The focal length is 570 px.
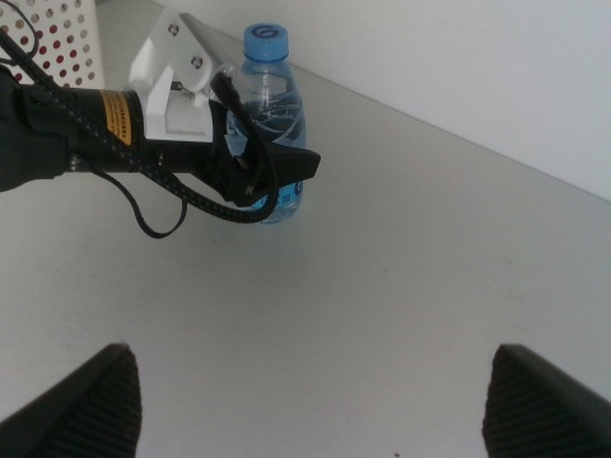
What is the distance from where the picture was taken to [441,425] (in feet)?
1.29

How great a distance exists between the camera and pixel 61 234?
1.619ft

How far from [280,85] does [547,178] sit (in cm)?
31.2

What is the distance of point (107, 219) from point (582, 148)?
0.46 m

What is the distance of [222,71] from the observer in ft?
1.20

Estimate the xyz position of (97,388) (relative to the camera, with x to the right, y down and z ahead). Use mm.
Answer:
(-34, 26, 94)

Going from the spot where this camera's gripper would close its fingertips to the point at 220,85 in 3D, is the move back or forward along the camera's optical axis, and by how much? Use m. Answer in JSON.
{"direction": "forward", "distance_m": 0.249}

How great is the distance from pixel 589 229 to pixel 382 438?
29.7 cm

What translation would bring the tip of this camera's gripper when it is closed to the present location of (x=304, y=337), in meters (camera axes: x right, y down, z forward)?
(-0.003, 0.051, 0.317)

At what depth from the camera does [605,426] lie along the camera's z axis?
0.278 ft

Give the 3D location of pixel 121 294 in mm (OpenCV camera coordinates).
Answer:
(-146, 52, 453)

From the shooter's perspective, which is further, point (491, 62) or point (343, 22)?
point (343, 22)

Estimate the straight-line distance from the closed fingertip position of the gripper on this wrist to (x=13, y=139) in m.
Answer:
0.29

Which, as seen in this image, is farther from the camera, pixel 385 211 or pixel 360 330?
pixel 385 211

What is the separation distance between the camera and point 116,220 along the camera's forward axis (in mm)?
511

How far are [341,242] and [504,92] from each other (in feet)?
0.78

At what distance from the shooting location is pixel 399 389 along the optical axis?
0.41 m

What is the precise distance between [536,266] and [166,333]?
1.035 feet

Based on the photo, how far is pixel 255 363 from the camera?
41.7 cm

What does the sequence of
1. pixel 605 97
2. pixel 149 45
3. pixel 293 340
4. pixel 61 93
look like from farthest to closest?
pixel 605 97, pixel 293 340, pixel 149 45, pixel 61 93

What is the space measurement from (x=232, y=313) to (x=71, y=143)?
17.4cm

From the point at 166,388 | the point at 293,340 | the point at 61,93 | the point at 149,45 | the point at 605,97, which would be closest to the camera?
the point at 61,93

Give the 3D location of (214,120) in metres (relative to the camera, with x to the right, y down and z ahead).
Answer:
(-0.061, -0.073, 0.385)

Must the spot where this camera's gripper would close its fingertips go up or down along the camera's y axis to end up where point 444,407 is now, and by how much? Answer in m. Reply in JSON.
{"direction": "down", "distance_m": 0.092}

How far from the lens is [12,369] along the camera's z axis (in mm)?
399

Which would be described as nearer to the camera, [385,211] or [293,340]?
[293,340]

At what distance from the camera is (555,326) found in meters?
0.46
